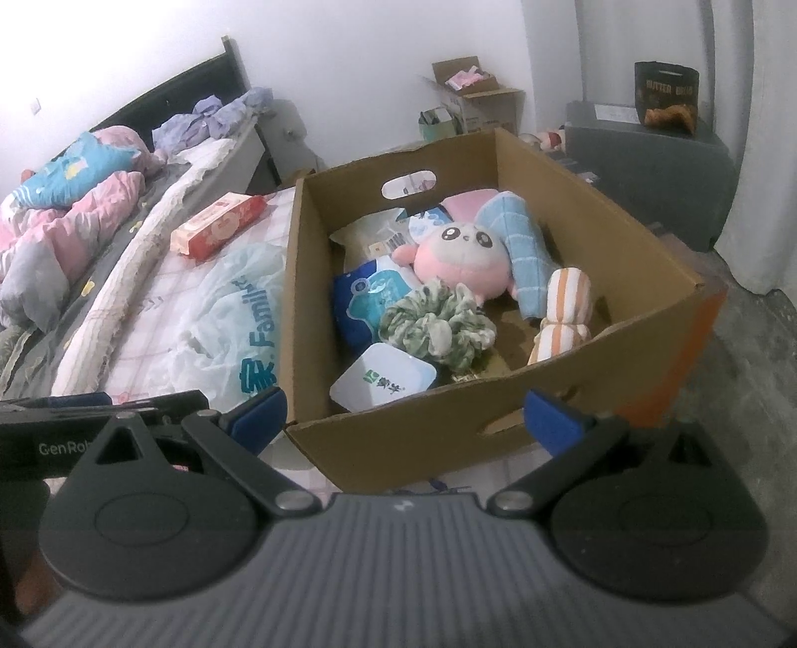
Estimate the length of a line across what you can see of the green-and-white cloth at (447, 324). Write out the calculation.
Physical size ≈ 9.5 cm
Edge pixels: (398, 300), (492, 346)
Size in the image = sqrt((492 - 398)^2 + (346 - 300)^2) = 105 px
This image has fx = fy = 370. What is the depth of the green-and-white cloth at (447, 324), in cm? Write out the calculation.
Depth = focal length * physical size / size in the image = 370 * 9.5 / 105 = 33.5 cm
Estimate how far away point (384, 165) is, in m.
0.489
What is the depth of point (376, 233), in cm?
49.2
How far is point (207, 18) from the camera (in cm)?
132.7
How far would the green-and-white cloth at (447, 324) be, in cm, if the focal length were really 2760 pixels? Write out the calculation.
Depth = focal length * physical size / size in the image = 2760 * 9.5 / 105 = 249.7 cm
